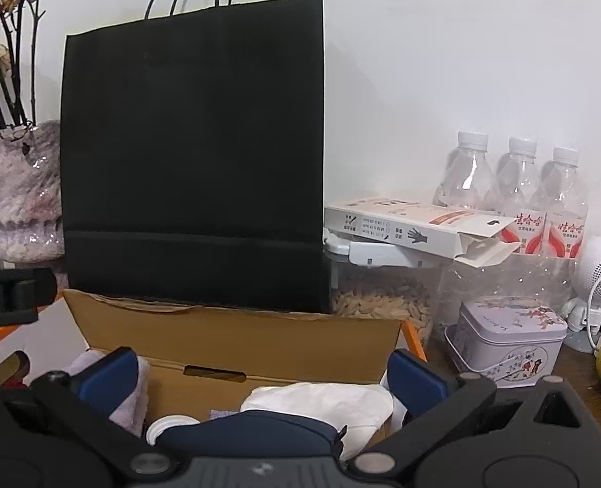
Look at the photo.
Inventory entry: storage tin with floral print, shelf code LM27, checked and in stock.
How far off is the spot at (542, 289) from whoever took this picture? Report lengths in centimeters. 37.2
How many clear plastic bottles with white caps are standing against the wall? There are three clear plastic bottles with white caps.
Compare the spot at (153, 318) with the spot at (63, 378): which one is closer to the camera? spot at (63, 378)
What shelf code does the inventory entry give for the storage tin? The shelf code given for the storage tin is LM27.
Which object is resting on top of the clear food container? A white box with a picture of a dark hand on it is resting on top of the clear container.
What distance is there between the spot at (251, 20) and the tin at (510, 342)? Report lengths in centimeters. 34.7
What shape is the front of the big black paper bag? The front of the black paper bag is roughly rectangular.
What's the camera's distance to the tin at (510, 342)? Report lengths in centimeters. 29.7
